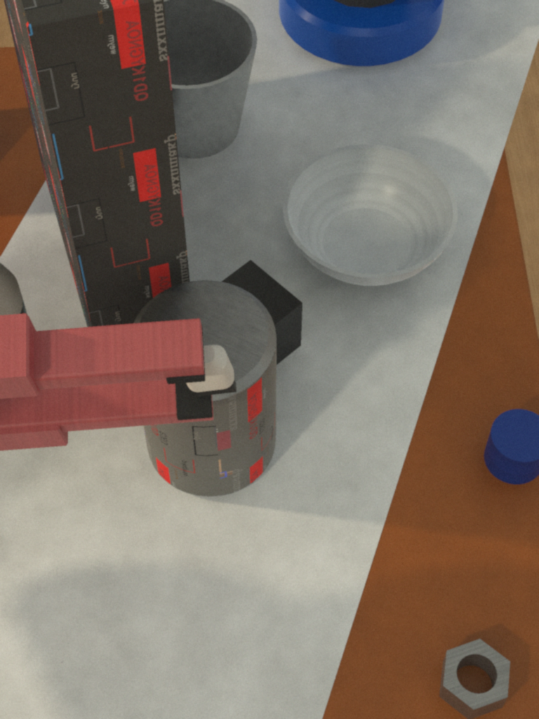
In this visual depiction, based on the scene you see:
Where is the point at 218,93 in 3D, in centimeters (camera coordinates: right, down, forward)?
(-3.2, -16.8, 76.0)

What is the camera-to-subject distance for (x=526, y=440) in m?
0.67

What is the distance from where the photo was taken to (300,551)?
0.66m

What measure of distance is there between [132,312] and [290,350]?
116 mm

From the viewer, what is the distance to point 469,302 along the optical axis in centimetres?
75.2

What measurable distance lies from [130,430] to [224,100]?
0.23 metres

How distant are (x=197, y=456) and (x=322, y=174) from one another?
23.3 cm

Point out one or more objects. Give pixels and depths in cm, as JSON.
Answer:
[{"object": "cup", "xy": [205, 58], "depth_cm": 82.7}, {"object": "nut", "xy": [483, 661], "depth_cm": 61.4}]

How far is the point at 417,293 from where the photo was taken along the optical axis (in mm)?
756

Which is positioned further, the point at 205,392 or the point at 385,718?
the point at 385,718

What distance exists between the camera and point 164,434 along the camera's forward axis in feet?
2.06

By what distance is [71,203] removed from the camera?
0.57 m

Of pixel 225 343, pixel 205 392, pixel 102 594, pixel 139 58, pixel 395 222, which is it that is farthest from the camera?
pixel 395 222

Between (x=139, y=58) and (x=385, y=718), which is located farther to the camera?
(x=385, y=718)

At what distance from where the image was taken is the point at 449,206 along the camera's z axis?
2.466 feet

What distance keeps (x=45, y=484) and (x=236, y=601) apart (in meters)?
0.13

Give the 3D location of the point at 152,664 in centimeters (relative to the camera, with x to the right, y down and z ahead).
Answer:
(-6.1, 15.8, 62.4)

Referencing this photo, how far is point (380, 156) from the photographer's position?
77.8 cm
